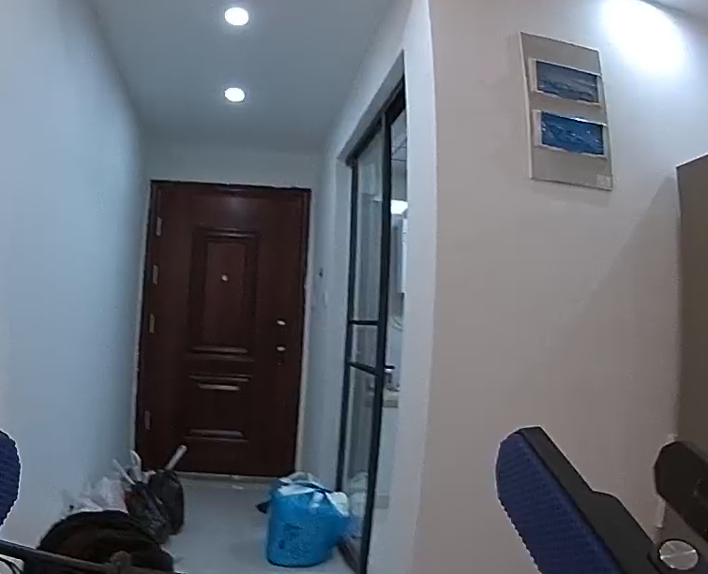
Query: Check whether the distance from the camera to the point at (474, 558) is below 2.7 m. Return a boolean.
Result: true
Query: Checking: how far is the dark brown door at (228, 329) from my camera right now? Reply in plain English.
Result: The dark brown door at (228, 329) appears at a camera distance of 4.06 m.
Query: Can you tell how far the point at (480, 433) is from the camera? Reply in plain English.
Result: The point at (480, 433) lies at roughly 1.60 m from the camera.
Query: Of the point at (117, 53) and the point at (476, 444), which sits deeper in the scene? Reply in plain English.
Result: Comparing the point at (117, 53) with the point at (476, 444), the object at greater depth is the point at (117, 53).
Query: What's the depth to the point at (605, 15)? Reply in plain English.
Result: The z-distance from the camera to the point at (605, 15) is 1.81 m.
